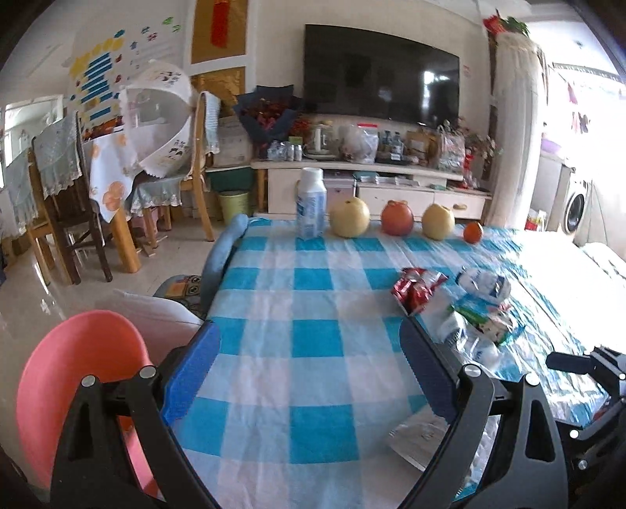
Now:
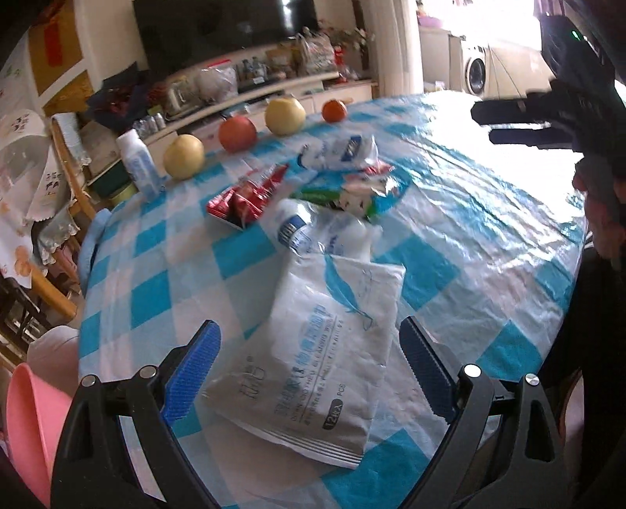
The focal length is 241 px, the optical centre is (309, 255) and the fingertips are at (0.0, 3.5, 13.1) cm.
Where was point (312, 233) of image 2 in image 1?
[466, 344]
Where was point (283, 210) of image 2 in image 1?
[456, 321]
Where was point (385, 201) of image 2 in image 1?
[510, 337]
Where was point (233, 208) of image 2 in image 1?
[409, 297]
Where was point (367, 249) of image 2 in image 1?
[494, 366]
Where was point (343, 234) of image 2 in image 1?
[485, 351]
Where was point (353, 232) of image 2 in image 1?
[490, 352]
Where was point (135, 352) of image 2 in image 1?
[296, 381]
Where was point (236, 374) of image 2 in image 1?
[424, 423]
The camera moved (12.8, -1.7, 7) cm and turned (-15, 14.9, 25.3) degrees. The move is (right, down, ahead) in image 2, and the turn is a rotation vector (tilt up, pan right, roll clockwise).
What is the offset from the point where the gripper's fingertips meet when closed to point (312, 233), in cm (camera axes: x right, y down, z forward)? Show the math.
Match in image 1: (466, 344)
Lens distortion: too large to triangulate
Depth ~ 19.9 cm
Right of the camera = (x - centre x) * depth / focal length = (312 - 309) * 19.9 / 241 = 0.2 cm
Down from the camera = (y - centre y) * depth / focal length = (233 - 255) * 19.9 / 241 = -1.8 cm
Offset = (right, down, depth) - fingertips = (0.2, -1.8, 19.9) - (0.0, 3.5, 13.1) = (0.2, -5.3, 6.8) cm
Would the fingertips close on that exact spot? no
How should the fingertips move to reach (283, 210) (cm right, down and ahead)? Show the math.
Match in image 1: (456, 321)
Lens distortion: too large to triangulate
Depth ~ 20.2 cm
Right of the camera = (x - centre x) * depth / focal length = (283 - 309) * 20.2 / 241 = -2.2 cm
Down from the camera = (y - centre y) * depth / focal length = (210 - 255) * 20.2 / 241 = -3.8 cm
Offset = (right, down, depth) - fingertips = (-2.2, -3.8, 20.2) - (0.0, 3.5, 13.1) = (-2.2, -7.3, 7.1) cm
Would the fingertips close on that exact spot? no
